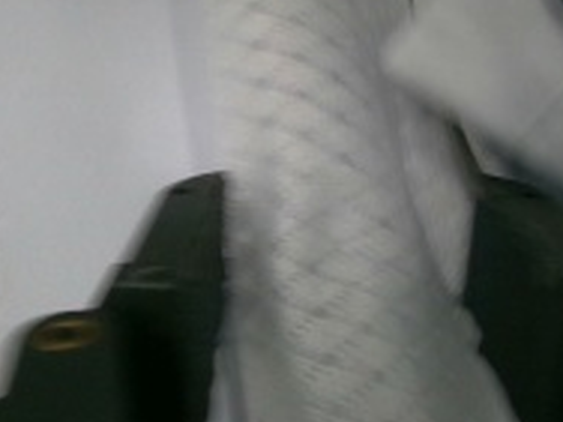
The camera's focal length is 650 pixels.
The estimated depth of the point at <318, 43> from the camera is 10.4 centimetres.
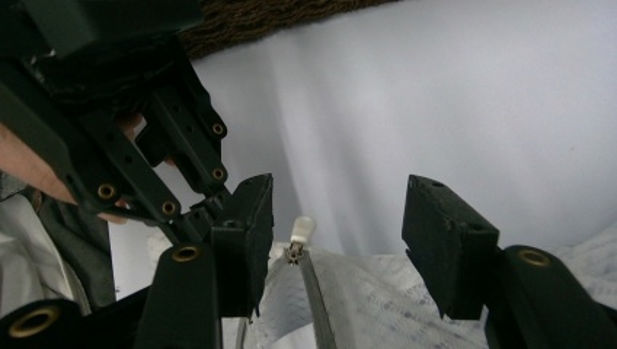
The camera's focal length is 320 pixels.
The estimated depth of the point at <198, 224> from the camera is 13.2 centimetres.
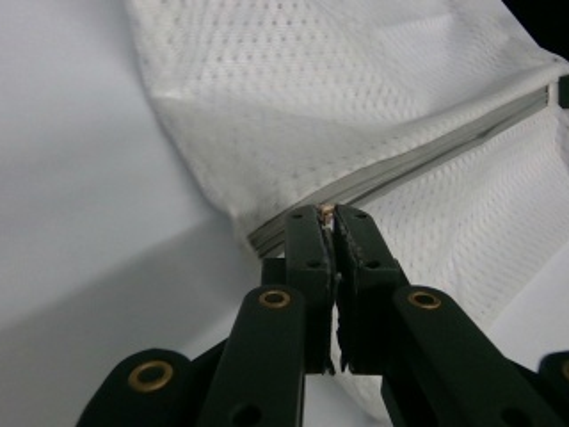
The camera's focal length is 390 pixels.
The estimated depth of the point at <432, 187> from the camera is 19.4 centimetres.
